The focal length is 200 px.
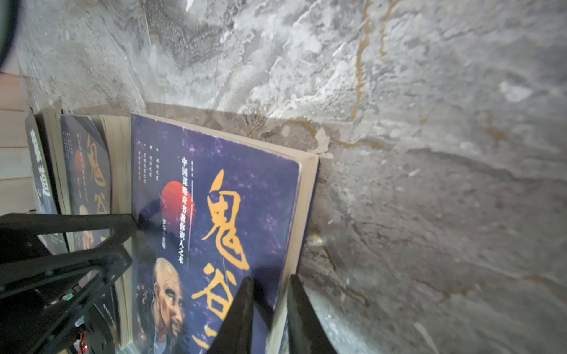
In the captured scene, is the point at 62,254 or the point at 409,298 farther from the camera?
the point at 62,254

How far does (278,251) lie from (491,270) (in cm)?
7.4

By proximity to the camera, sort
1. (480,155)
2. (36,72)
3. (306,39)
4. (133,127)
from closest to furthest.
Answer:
(480,155)
(306,39)
(133,127)
(36,72)

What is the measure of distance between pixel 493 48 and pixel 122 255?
0.622 feet

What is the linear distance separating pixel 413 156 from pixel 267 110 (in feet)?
0.22

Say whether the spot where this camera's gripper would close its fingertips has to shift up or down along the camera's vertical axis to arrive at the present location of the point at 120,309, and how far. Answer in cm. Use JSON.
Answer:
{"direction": "down", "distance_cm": 7.3}

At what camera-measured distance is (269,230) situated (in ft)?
0.29

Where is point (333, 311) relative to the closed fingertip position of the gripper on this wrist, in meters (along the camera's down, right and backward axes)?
(0.012, 0.029, -0.003)

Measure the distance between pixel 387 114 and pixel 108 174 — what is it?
207 millimetres

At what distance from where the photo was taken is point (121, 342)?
0.21m

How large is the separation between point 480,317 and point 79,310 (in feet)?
0.61

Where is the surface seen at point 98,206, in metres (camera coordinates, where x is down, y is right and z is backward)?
(0.030, -0.171, -0.195)

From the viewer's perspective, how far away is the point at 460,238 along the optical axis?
7.0 cm

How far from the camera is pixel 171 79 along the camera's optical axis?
142 mm

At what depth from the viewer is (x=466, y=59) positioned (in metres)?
0.07

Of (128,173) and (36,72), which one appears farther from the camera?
(36,72)

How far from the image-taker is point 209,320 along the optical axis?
4.68 inches

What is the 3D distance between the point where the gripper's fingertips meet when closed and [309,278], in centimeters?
2.0

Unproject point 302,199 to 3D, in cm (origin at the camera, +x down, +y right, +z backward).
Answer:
(1.0, 1.3, -8.5)

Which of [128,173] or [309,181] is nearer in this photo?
[309,181]

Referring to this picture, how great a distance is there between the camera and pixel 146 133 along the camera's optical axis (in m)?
0.14

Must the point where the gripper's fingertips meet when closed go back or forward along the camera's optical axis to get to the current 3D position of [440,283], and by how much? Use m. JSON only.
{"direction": "back", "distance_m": 0.020}

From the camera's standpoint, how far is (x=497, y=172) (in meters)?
0.06

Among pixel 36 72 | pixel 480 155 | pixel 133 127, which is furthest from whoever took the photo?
pixel 36 72

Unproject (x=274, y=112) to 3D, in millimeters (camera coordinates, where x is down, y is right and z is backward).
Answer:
(-30, 1, -102)

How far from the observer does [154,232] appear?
0.484 feet

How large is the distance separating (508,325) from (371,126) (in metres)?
0.08
